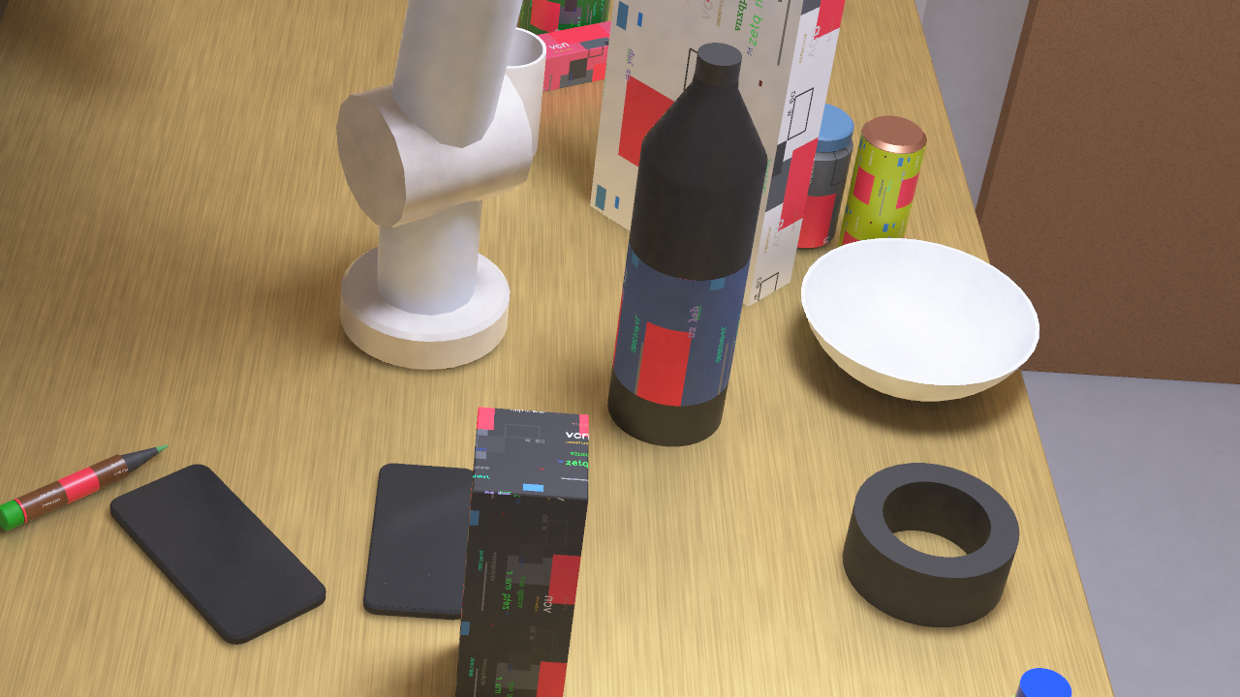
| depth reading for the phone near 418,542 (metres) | 1.41 |
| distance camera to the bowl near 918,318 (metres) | 1.67 |
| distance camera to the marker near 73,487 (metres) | 1.40 |
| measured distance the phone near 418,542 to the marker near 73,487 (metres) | 0.24 |
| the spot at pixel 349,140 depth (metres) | 1.50 |
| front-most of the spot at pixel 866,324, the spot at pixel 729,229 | spot at pixel 729,229 |
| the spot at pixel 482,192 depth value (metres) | 1.50 |
